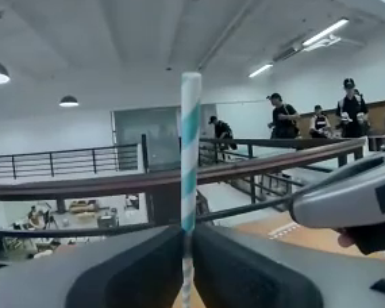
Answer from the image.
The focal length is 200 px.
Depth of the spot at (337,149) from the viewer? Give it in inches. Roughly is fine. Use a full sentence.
Measured from the camera, the spot at (337,149) is 43 in away.
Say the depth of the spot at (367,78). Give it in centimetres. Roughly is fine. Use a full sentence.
Measured from the camera, the spot at (367,78) is 398 cm away.
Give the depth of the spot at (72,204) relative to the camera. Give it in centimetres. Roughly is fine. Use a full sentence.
From where the picture was taken, the spot at (72,204) is about 628 cm away.
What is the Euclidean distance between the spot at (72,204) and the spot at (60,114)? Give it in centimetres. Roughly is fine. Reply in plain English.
Straight-line distance, the spot at (72,204) to the spot at (60,114): 304 cm.
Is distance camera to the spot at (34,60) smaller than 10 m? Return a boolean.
True
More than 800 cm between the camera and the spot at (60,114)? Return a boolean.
False
